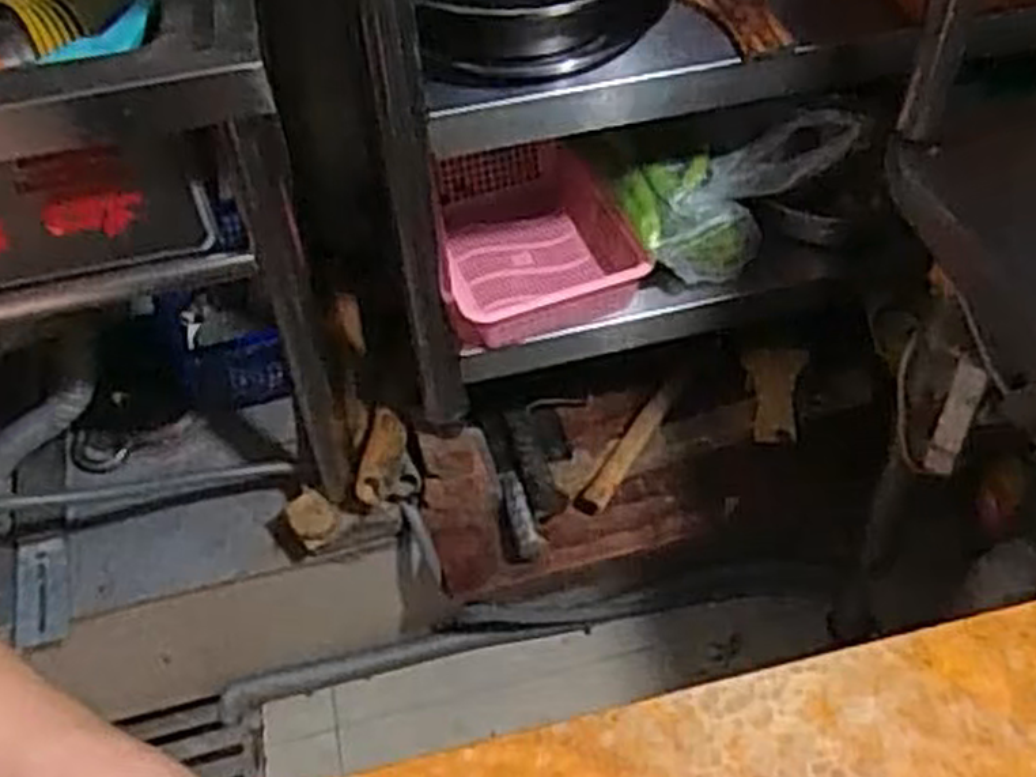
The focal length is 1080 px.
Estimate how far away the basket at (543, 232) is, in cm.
110.5
